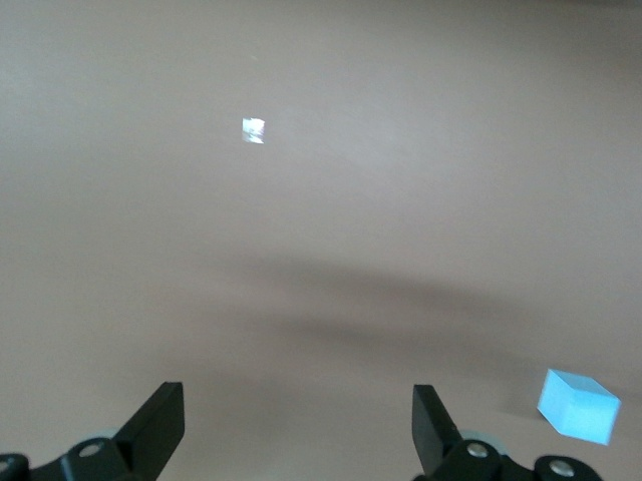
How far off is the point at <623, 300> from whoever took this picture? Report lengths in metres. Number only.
0.511

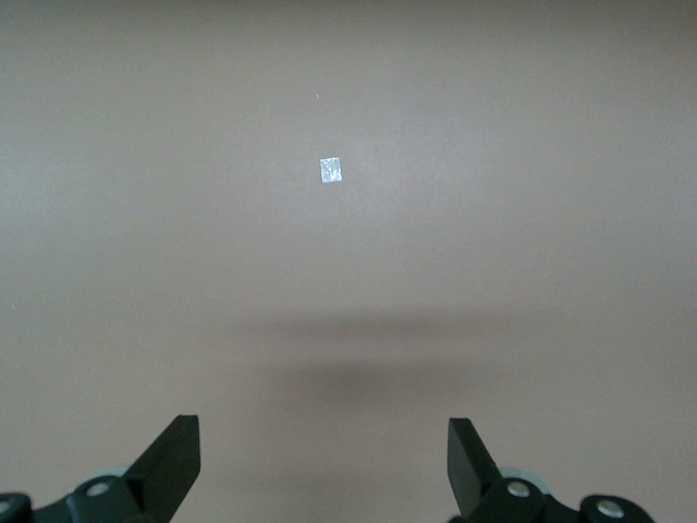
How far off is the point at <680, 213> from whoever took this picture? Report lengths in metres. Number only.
0.506

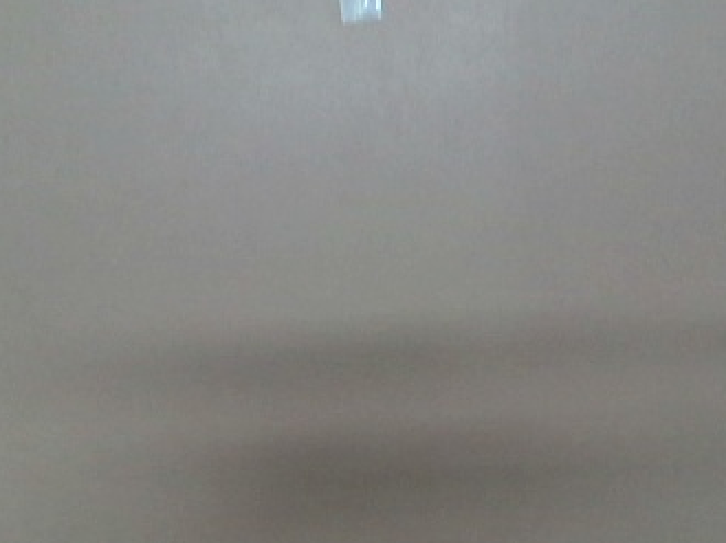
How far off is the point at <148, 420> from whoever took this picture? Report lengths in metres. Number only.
0.552

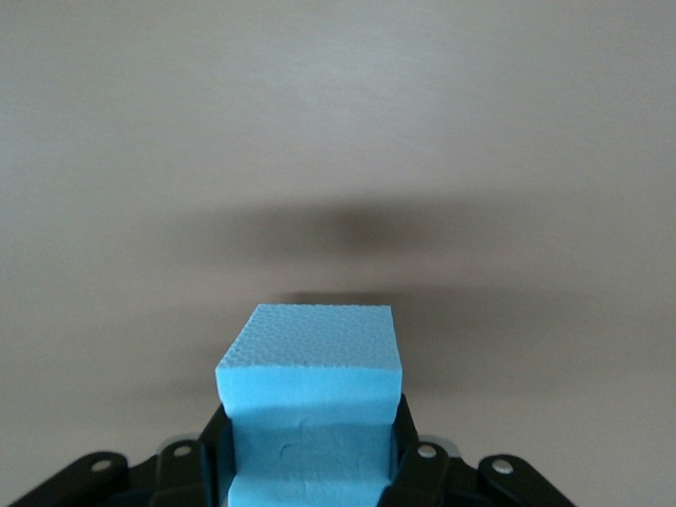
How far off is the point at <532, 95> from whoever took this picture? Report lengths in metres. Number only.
0.182

